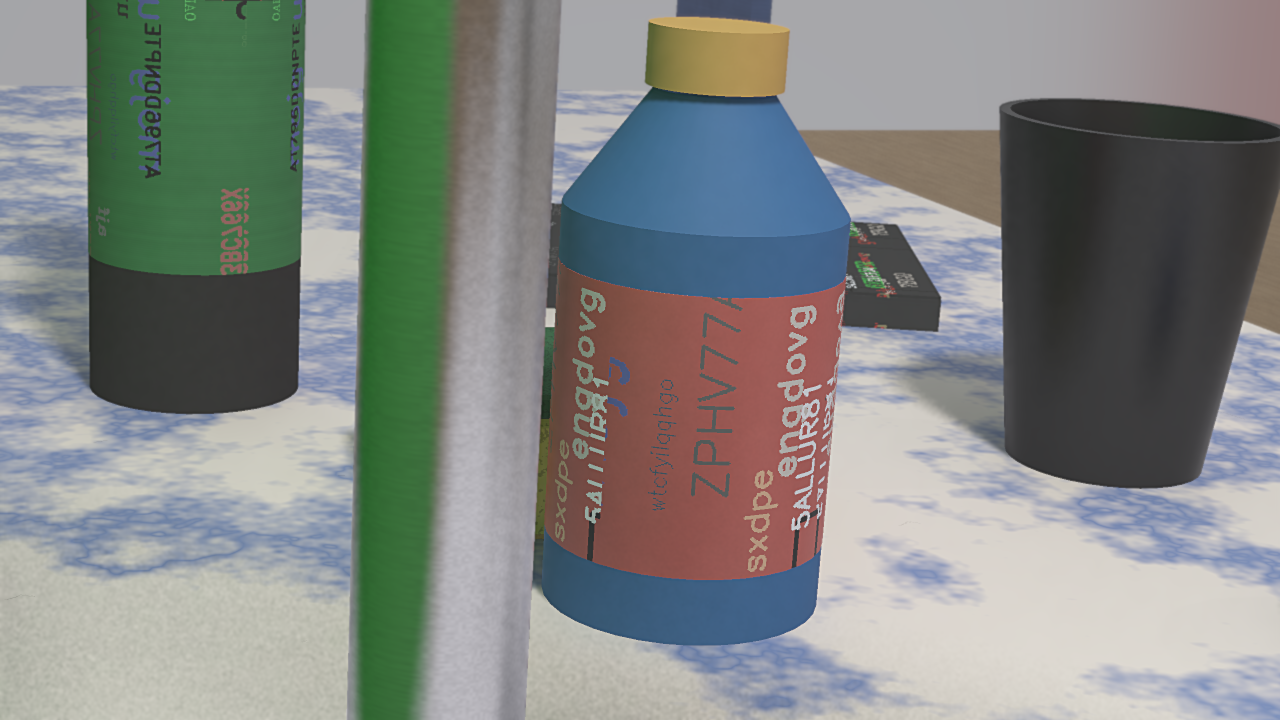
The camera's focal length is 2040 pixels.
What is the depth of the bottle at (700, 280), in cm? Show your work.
Physical span ≈ 13.3 cm
Endpoints: (675, 644), (719, 18)
Span in the image = √((719 - 675)² + (644 - 18)²) = 628 px
Distance = focal length · physical span / span in the image = 2040 · 13.3 / 628 = 43.2 cm
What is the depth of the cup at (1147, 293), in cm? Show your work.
Physical span ≈ 6.6 cm
Endpoints: (1002, 293), (1250, 293)
Span in the image = 1250 - 1002 = 248 px
Distance = focal length · physical span / span in the image = 2040 · 6.6 / 248 = 54.3 cm
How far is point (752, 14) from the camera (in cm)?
325.6
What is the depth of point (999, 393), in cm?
64.6
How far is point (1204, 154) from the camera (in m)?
0.524
